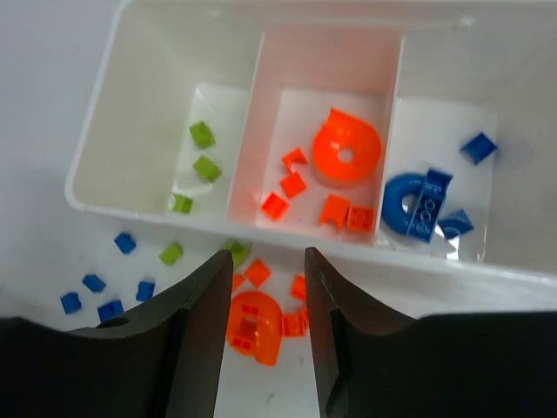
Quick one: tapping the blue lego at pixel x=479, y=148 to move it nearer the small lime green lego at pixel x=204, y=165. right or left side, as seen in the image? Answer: right
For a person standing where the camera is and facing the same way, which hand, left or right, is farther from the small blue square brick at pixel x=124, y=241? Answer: right
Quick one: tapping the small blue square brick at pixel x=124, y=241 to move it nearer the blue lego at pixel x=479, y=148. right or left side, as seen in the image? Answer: left
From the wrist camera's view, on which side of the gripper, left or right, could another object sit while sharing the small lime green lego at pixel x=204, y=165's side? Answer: left
